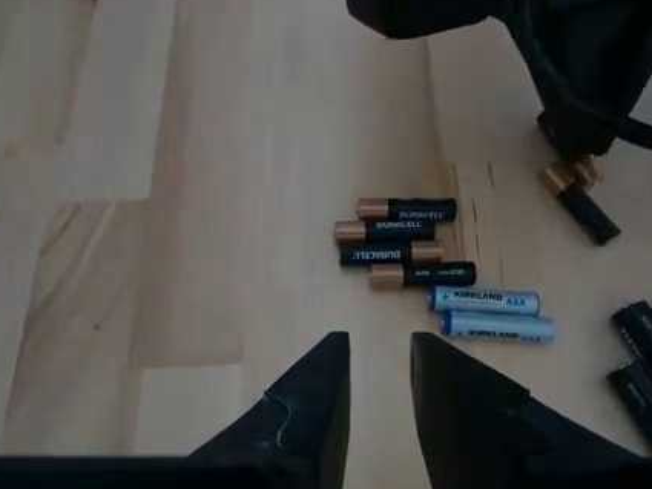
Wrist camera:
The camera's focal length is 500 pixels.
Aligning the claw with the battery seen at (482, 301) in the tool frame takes 2.0 inches to the right and 1.0 inches down.
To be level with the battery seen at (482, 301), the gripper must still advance 3.4 inches.
